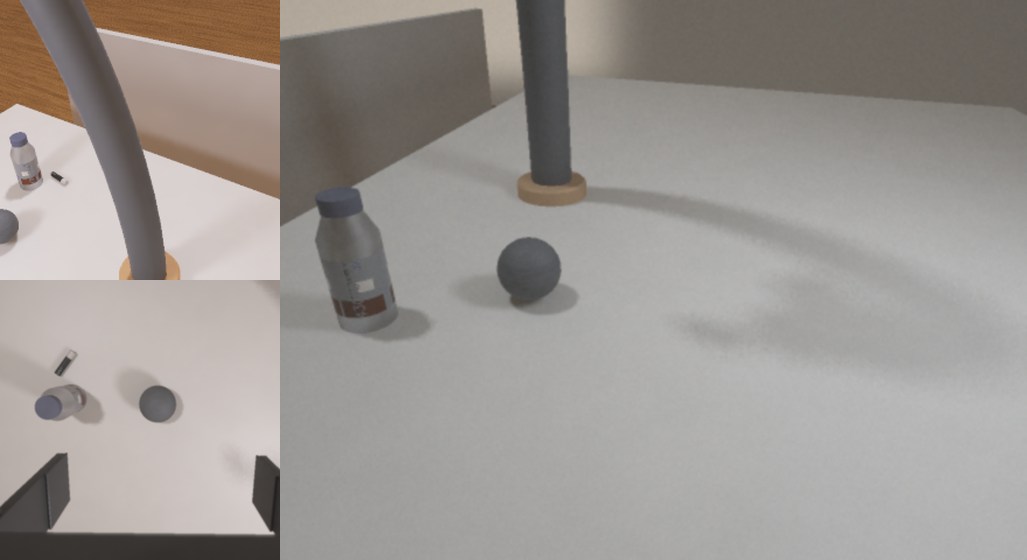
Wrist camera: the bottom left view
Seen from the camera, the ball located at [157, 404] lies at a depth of 42.3 centimeters.
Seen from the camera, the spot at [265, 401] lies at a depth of 46.7 centimeters.
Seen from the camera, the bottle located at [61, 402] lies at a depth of 38.8 centimeters.
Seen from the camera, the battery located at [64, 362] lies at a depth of 46.7 centimeters.
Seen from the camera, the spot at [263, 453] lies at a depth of 48.3 centimeters.
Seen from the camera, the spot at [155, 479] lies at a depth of 50.3 centimeters.
